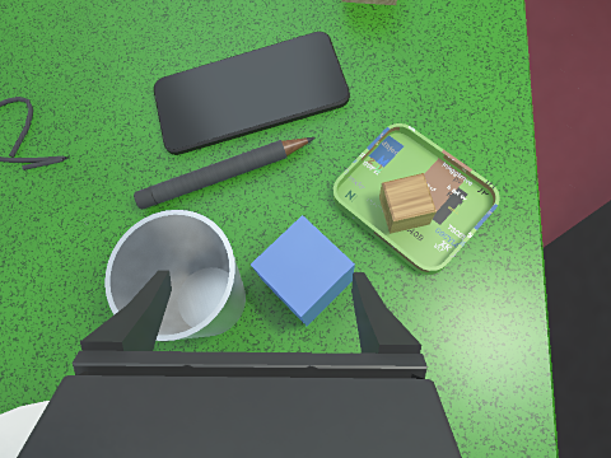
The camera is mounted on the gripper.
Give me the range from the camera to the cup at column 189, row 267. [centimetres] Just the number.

33.8

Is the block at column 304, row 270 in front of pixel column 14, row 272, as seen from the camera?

Yes.

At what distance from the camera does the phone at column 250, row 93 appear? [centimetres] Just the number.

38.9

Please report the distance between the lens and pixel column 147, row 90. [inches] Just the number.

16.1

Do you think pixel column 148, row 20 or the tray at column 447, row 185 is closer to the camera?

tray at column 447, row 185

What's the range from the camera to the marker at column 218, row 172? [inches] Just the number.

14.2

